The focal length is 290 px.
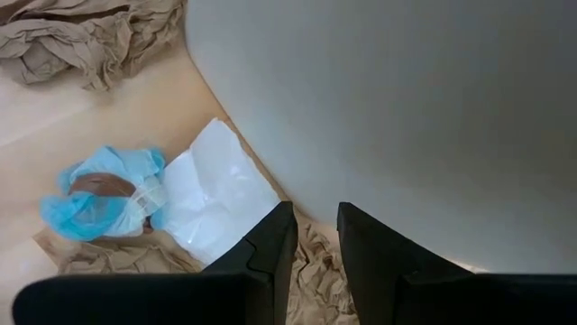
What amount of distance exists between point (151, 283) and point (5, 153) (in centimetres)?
16.4

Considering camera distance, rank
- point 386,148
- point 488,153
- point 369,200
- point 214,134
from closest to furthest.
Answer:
point 488,153
point 386,148
point 369,200
point 214,134

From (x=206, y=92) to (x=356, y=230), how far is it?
0.146m

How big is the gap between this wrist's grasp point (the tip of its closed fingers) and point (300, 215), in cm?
10.2

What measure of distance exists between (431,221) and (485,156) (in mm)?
43

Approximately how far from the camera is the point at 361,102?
12.1 centimetres

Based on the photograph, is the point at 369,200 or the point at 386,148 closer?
the point at 386,148

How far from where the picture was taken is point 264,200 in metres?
0.202

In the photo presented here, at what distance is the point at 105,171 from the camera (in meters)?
0.136

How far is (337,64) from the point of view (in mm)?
117

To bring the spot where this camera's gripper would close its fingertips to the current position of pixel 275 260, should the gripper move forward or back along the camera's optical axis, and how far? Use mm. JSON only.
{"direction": "back", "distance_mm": 46}

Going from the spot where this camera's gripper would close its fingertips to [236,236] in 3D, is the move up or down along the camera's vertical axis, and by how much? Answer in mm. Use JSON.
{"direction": "down", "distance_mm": 26}

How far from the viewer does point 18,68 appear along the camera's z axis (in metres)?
0.137

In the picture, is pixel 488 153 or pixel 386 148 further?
pixel 386 148

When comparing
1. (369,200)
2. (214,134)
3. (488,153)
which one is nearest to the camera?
(488,153)

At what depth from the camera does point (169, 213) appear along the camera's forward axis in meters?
0.169

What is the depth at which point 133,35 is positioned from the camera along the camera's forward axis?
16.3cm

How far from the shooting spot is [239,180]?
0.192 meters

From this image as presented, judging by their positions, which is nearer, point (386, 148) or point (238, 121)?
point (386, 148)

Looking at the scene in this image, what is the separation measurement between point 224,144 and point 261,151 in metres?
0.025

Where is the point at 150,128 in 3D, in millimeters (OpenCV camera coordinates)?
(-84, -22, 173)

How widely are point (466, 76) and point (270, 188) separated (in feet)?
0.464

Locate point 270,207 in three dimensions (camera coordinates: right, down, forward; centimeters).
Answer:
(-1.5, 2.9, 20.4)

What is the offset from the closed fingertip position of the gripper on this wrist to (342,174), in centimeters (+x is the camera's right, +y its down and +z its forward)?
(1.7, -1.4, 4.3)

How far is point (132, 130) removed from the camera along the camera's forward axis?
6.61 inches

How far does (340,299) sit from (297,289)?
0.114 feet

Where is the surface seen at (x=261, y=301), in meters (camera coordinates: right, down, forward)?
(-0.005, 0.022, 0.048)
